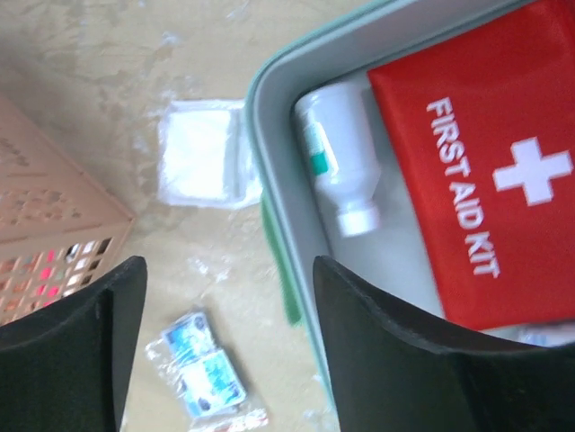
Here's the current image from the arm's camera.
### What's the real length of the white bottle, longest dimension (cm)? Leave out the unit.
9.9

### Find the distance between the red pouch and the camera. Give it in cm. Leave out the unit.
23.1

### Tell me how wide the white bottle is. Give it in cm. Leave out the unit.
4.2

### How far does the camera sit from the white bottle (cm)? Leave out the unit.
25.5

